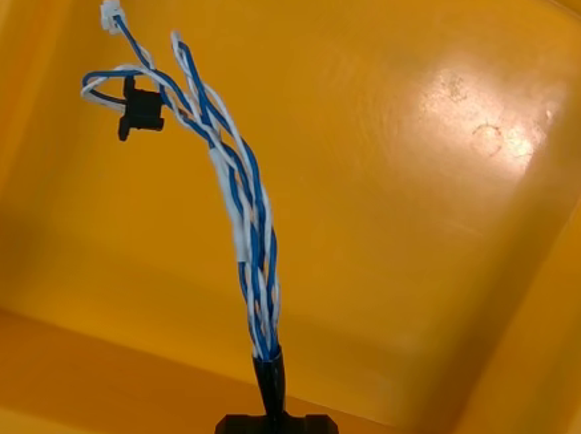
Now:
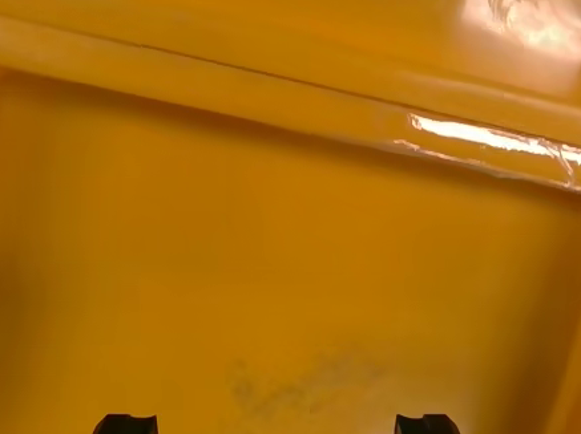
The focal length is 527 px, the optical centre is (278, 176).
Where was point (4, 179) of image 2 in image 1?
out of view
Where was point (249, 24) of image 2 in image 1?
out of view
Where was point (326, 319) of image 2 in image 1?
out of view
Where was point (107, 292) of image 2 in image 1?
out of view
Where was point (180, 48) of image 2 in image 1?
out of view
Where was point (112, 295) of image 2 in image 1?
out of view
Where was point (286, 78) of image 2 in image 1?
out of view
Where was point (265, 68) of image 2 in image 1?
out of view
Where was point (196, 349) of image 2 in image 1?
out of view
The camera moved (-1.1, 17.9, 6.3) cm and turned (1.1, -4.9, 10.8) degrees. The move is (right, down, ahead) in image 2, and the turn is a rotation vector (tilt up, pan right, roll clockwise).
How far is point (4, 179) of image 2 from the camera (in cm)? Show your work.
Same point in image 1: out of view, so can't triangulate
Estimated depth ≈ 22.8 cm
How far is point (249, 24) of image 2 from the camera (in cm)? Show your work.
Same point in image 1: out of view, so can't triangulate
Estimated depth ≈ 16.8 cm
